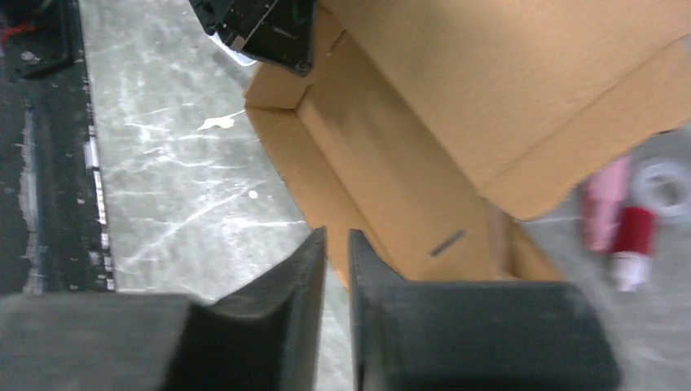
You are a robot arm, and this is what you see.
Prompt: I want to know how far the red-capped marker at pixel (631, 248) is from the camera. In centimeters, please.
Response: approx. 23.7 centimeters

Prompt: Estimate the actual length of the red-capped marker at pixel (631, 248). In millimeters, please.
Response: approx. 58 millimeters

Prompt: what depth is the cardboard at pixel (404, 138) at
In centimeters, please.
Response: approx. 24.7 centimeters

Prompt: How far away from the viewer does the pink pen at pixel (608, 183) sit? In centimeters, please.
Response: approx. 25.5 centimeters

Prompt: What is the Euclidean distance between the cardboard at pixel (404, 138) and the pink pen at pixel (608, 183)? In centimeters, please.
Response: approx. 15.3 centimeters

